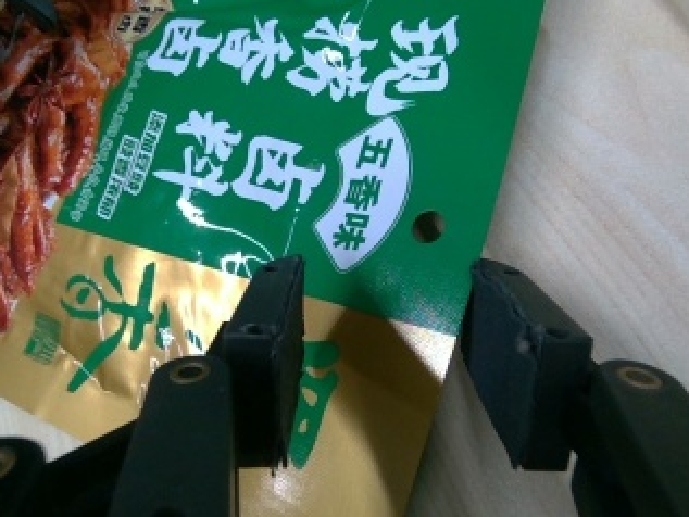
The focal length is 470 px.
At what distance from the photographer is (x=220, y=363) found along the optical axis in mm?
68

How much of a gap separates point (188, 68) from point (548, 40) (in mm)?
106

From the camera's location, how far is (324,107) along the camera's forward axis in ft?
0.429

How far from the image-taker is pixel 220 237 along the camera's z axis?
13.2 centimetres

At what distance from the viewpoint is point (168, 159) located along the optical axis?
0.466 feet

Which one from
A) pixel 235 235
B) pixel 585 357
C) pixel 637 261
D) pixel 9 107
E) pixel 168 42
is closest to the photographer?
pixel 585 357

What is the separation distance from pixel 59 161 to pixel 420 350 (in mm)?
137

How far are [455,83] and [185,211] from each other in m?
0.082

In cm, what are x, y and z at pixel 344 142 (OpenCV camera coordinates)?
(0.0, -3.1, 12.6)

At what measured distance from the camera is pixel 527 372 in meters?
0.070

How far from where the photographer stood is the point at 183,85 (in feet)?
0.482

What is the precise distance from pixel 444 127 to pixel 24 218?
0.139 metres

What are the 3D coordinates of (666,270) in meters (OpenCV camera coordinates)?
(0.070, 0.003, 0.103)

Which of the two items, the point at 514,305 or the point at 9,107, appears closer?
the point at 514,305

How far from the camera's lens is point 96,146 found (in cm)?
15.3

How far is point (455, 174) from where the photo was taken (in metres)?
0.112

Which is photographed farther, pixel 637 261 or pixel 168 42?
pixel 168 42

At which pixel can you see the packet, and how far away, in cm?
(237, 161), 13.5 cm
